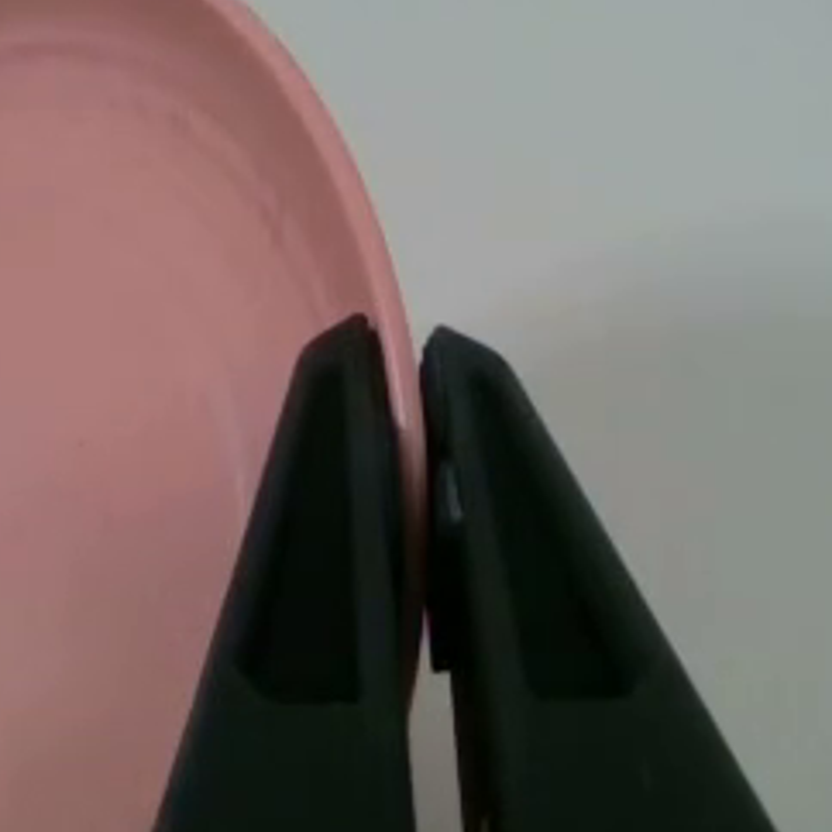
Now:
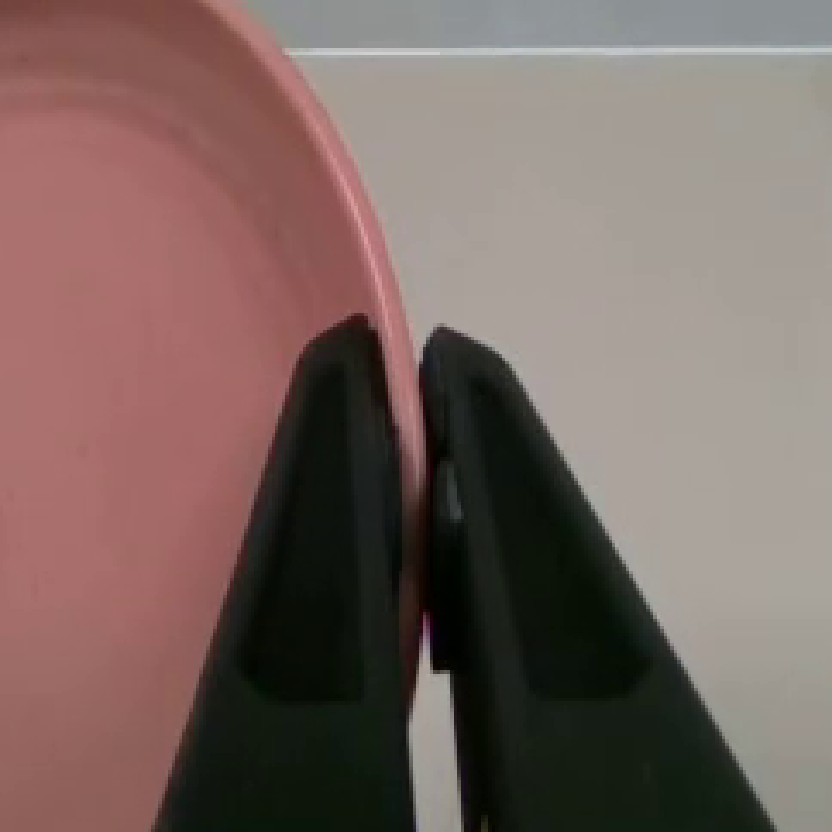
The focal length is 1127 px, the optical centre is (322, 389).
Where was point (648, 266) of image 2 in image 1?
out of view
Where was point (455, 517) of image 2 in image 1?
on the gripper
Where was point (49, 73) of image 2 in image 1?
moved
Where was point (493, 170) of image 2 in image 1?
out of view
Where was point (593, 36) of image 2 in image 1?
out of view
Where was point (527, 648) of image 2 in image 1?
on the gripper
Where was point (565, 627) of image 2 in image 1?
on the gripper
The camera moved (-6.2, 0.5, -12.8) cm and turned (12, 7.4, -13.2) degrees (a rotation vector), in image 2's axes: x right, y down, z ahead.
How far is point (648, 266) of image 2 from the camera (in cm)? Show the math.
Match in image 1: out of view, so can't triangulate
Estimated depth ≈ 50.5 cm
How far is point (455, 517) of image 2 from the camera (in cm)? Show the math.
Match in image 1: it moves with the camera, so can't triangulate
Estimated depth ≈ 10.0 cm
